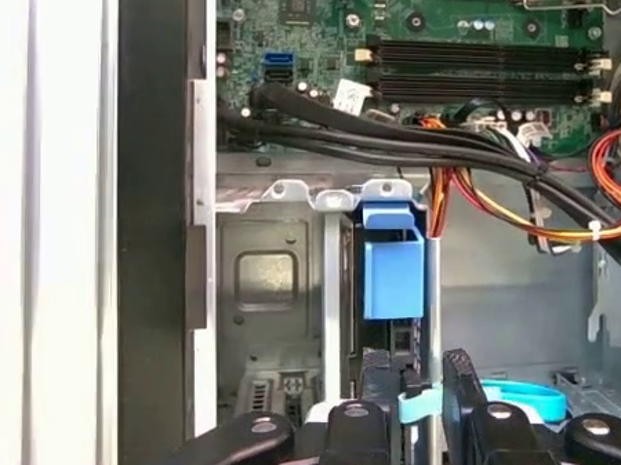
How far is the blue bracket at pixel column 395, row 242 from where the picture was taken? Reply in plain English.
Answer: The camera is separated from the blue bracket at pixel column 395, row 242 by 0.192 meters.
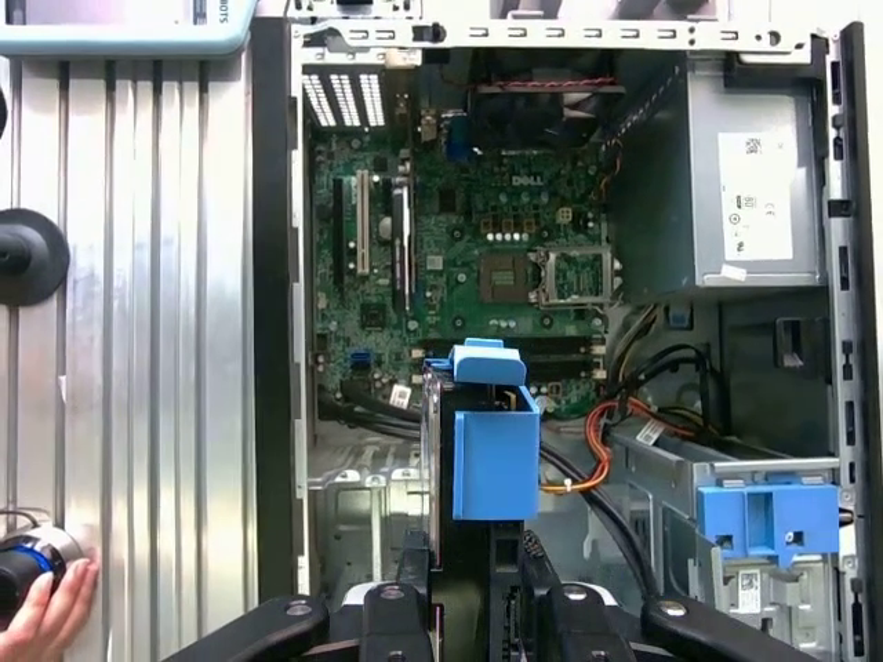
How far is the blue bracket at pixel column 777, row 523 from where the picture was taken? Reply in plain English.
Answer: The camera is separated from the blue bracket at pixel column 777, row 523 by 0.310 meters.
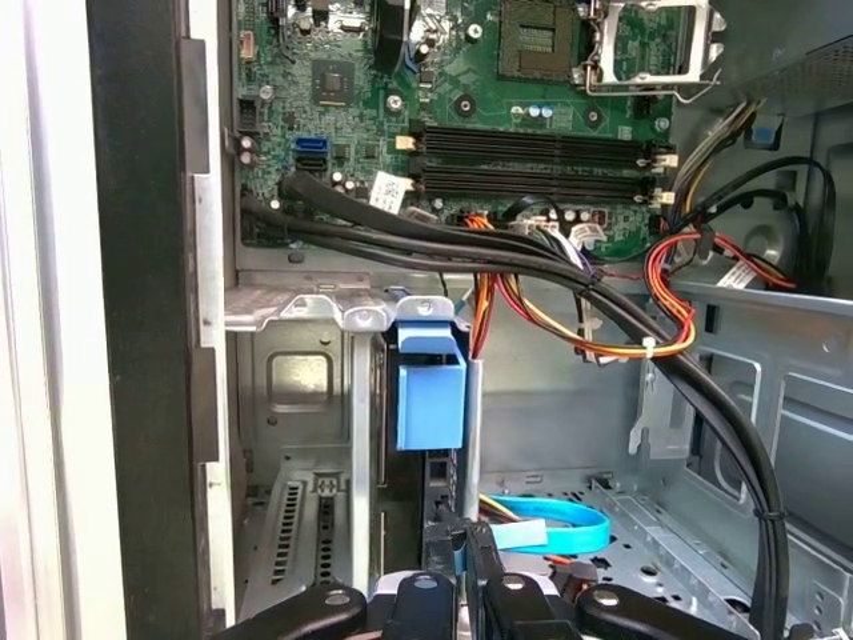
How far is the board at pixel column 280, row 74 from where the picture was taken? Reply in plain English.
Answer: The camera is separated from the board at pixel column 280, row 74 by 0.270 meters.
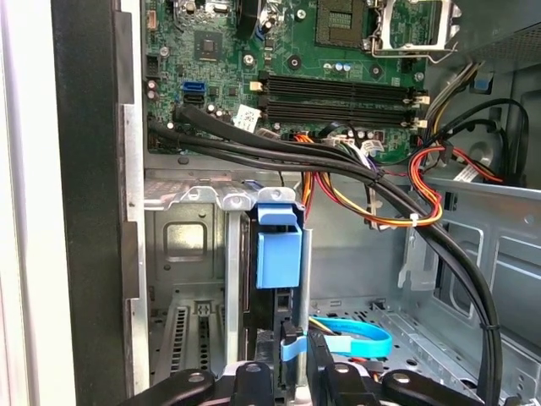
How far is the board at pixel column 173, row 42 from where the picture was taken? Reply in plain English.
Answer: The camera is separated from the board at pixel column 173, row 42 by 0.260 meters.
